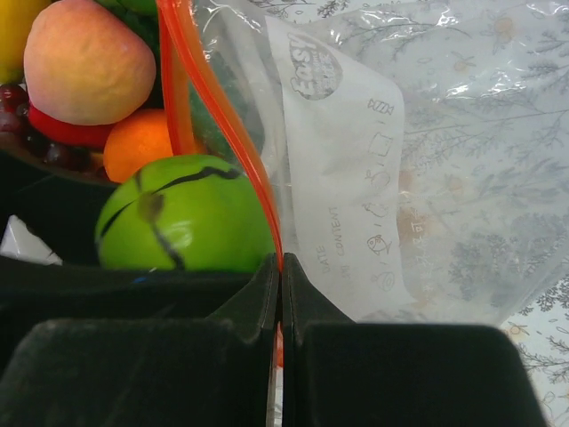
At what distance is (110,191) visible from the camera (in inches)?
6.97

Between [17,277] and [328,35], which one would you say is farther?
[328,35]

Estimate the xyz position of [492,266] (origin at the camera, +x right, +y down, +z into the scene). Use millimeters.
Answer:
(173, 41, 287)

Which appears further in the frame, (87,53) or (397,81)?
(397,81)

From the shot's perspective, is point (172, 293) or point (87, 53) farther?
point (87, 53)

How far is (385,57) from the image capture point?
0.303 m

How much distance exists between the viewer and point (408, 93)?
0.983 ft

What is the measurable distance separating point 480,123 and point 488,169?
0.127 feet

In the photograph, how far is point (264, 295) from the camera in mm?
95

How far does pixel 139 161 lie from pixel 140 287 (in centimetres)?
15.6

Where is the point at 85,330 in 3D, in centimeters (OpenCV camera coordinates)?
(-1.9, 1.1, 3.3)

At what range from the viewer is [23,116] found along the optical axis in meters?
0.283

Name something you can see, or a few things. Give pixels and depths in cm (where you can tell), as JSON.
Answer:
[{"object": "zip-top bag", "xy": [462, 133], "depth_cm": 28.9}, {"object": "zipper", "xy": [222, 115]}]

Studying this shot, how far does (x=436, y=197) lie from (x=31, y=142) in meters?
0.342

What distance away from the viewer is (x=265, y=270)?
0.119 meters

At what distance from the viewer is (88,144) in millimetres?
290

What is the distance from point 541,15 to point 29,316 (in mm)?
370

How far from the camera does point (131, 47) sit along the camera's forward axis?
20.8 cm
